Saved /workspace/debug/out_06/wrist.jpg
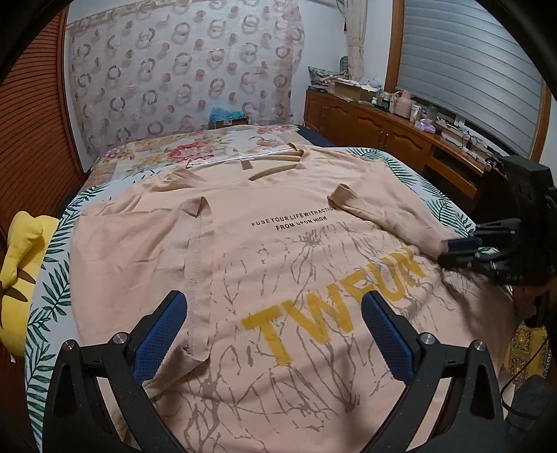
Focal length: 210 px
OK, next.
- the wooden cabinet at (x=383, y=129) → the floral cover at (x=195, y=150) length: 1234 millimeters
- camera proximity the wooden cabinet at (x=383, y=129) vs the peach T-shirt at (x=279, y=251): the peach T-shirt
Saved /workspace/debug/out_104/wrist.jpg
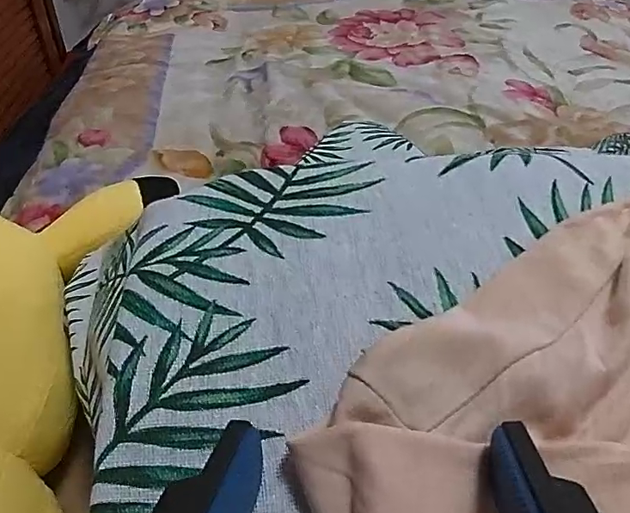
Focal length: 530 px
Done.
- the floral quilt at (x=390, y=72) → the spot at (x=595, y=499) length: 750 millimeters
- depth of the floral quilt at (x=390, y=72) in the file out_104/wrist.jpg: 766 millimeters
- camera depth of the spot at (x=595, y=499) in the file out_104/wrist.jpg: 94 millimeters
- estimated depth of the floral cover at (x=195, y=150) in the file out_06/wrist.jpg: 984 millimeters
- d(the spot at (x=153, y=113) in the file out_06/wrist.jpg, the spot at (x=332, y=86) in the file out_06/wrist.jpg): 1579 millimeters
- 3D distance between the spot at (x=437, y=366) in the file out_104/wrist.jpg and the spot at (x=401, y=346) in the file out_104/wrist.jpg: 10 millimeters
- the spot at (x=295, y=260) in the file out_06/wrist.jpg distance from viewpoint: 182 millimeters
